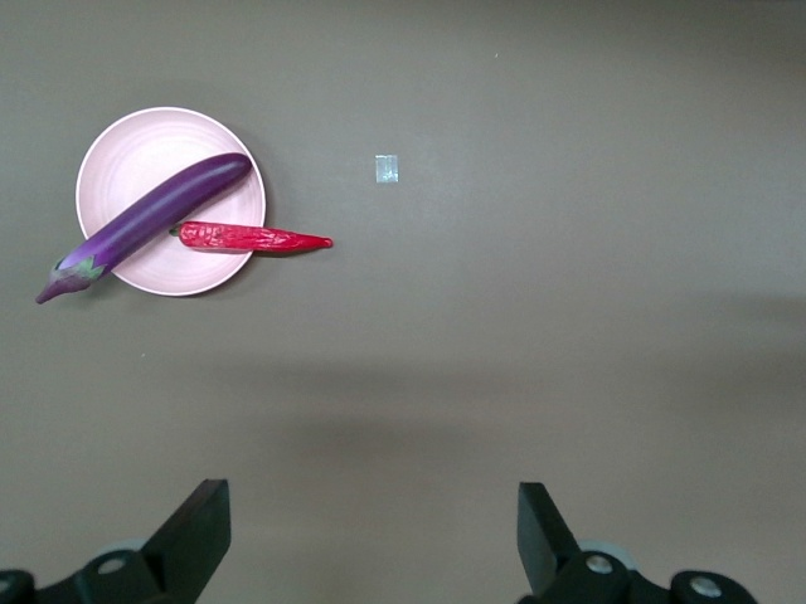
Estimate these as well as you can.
**The pink plate seen at (145, 151) — depth?
A. 53.1 cm B. 113.7 cm**
A.

**The chili seen at (253, 237) — depth?
A. 104.8 cm B. 51.6 cm C. 213.1 cm D. 433.1 cm**
B.

**The eggplant seen at (145, 227) — depth?
A. 28.6 cm B. 49.8 cm C. 86.8 cm**
B.

**Estimate the actual length of the eggplant seen at (145, 227).
A. 89.7 cm B. 47.3 cm C. 24.9 cm D. 170.2 cm**
C.

